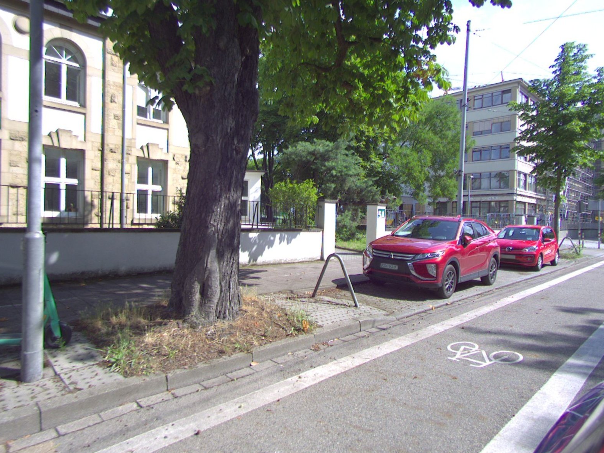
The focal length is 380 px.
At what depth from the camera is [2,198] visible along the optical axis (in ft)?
36.0

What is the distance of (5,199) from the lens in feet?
36.3

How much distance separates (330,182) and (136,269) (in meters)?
14.9

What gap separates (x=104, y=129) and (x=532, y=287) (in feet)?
45.3

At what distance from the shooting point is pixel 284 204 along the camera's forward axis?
37.7ft

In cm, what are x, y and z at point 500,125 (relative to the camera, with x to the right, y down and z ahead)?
(3005, -1471, 6078)

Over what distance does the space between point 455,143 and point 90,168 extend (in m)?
26.5

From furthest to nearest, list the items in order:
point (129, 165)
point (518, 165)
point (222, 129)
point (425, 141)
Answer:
point (518, 165), point (425, 141), point (129, 165), point (222, 129)

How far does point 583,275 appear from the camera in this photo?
1204 cm

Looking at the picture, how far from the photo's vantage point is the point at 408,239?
8.33 meters

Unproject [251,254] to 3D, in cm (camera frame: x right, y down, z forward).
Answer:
(-141, 74, 1041)

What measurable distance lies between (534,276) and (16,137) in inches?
640

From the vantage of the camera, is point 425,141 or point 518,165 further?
point 518,165

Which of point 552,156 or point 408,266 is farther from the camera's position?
point 552,156

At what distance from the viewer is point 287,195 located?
1210cm

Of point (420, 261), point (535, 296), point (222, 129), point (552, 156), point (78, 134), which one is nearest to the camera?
point (222, 129)

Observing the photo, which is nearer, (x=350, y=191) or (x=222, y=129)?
(x=222, y=129)

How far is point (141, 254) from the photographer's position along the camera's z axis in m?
8.16

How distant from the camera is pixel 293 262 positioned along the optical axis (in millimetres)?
11403

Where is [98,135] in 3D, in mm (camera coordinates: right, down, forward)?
(-7211, -3107, 12988)

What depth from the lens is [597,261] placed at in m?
16.6

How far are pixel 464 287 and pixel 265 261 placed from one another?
505 cm

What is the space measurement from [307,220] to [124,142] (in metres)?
7.25
